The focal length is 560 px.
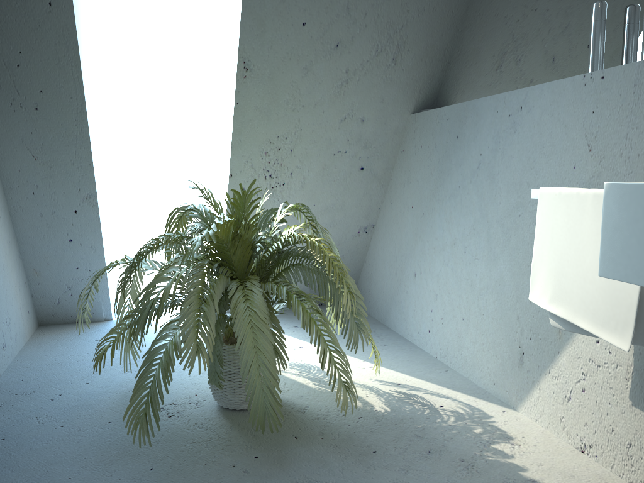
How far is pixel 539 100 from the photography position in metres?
1.97

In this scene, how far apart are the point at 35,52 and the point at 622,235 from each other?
89.5 inches

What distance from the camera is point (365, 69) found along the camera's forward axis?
2.71m

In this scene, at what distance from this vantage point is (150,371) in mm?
1670

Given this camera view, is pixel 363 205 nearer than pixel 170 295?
No

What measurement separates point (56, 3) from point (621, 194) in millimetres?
2135

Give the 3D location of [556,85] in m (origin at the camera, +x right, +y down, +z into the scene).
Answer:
(0.79, -0.53, 1.89)

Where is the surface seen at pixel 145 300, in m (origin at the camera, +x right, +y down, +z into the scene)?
(-0.59, 0.20, 1.86)

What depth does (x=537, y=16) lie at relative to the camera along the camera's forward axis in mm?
2147

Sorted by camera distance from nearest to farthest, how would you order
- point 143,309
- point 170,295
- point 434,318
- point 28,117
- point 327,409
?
point 143,309
point 170,295
point 327,409
point 28,117
point 434,318

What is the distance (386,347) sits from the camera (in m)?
2.96

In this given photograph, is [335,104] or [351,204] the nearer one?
[335,104]

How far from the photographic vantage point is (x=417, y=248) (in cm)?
294

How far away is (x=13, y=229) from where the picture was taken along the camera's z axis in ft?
9.42

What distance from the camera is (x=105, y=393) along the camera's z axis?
2342 millimetres

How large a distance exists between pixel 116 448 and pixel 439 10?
89.5 inches

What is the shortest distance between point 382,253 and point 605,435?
1.82 m

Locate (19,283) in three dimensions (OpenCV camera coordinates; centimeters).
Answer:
(-160, 23, 296)

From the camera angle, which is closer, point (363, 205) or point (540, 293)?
point (540, 293)

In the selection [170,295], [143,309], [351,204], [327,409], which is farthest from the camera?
[351,204]

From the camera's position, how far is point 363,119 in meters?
2.91

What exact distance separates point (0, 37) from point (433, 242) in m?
2.08

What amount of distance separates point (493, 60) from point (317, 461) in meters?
1.80
